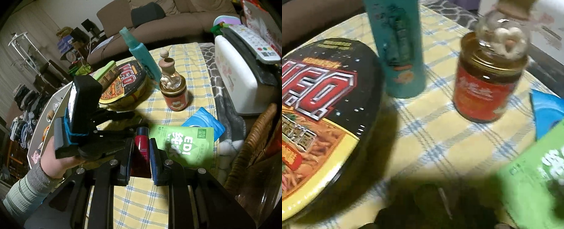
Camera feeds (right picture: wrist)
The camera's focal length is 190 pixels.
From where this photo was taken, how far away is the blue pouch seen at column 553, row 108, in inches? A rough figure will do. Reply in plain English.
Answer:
The blue pouch seen at column 553, row 108 is at a depth of 6 in.
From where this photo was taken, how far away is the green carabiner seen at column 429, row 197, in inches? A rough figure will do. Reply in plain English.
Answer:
The green carabiner seen at column 429, row 197 is at a depth of 5 in.
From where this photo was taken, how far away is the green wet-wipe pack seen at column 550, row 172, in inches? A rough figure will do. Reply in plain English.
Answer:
The green wet-wipe pack seen at column 550, row 172 is at a depth of 4 in.
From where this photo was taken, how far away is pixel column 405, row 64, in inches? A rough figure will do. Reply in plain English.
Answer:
Pixel column 405, row 64 is at a depth of 5 in.
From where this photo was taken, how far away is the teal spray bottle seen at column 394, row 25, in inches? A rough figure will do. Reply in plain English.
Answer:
The teal spray bottle seen at column 394, row 25 is at a depth of 4 in.
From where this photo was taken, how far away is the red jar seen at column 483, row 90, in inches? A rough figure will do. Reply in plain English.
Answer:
The red jar seen at column 483, row 90 is at a depth of 4 in.
